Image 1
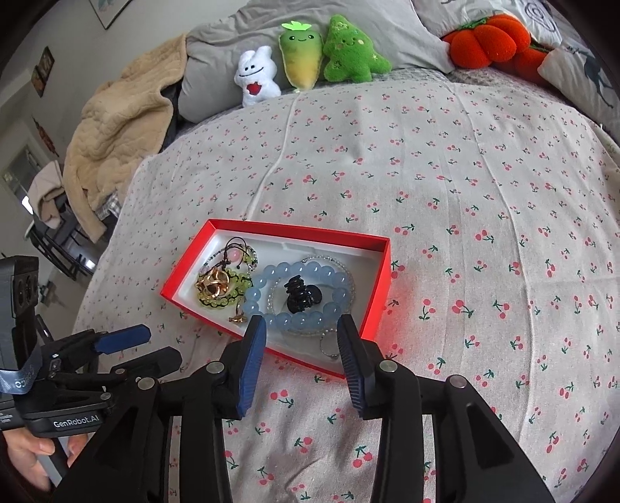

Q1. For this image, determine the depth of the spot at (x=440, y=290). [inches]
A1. 6.5 inches

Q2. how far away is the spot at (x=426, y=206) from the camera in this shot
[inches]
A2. 8.2 inches

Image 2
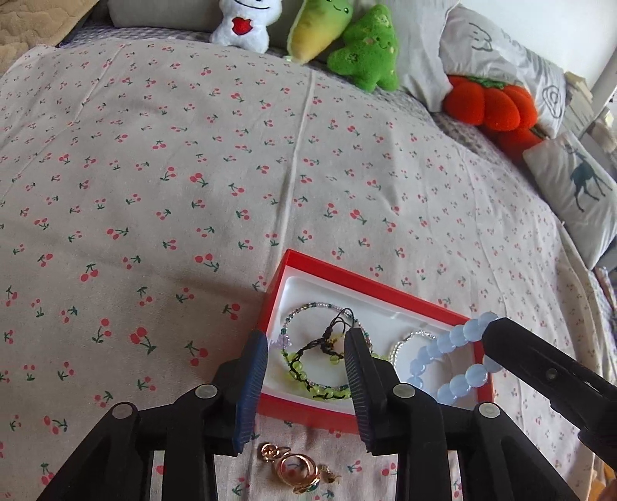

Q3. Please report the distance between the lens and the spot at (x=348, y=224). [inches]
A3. 10.7 inches

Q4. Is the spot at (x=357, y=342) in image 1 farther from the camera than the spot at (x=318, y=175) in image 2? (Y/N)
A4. N

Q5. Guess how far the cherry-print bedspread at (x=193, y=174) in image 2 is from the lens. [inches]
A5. 9.5 inches

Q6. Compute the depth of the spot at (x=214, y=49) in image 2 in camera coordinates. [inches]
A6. 12.7 inches

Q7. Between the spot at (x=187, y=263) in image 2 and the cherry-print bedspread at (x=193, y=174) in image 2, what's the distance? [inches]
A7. 3.8 inches

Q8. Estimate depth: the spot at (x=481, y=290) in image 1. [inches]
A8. 5.9 inches

